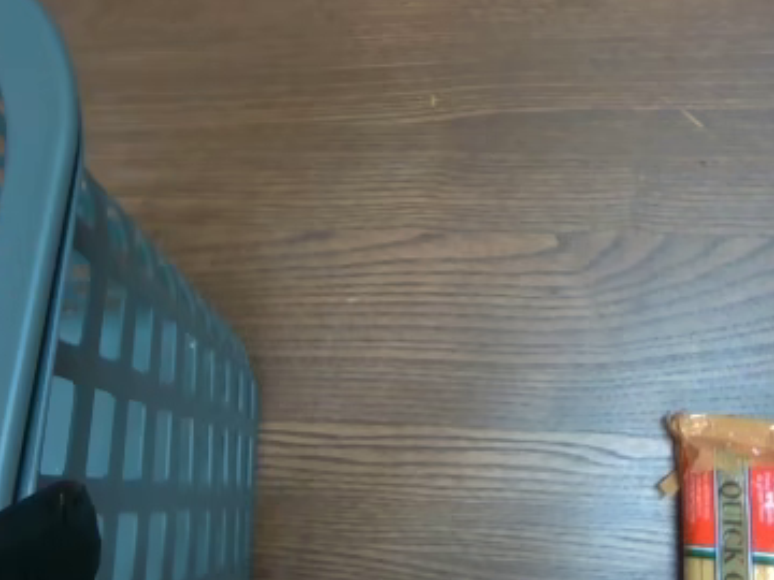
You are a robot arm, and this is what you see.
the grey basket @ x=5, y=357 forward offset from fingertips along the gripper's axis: 6cm.
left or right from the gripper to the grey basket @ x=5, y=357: Left.
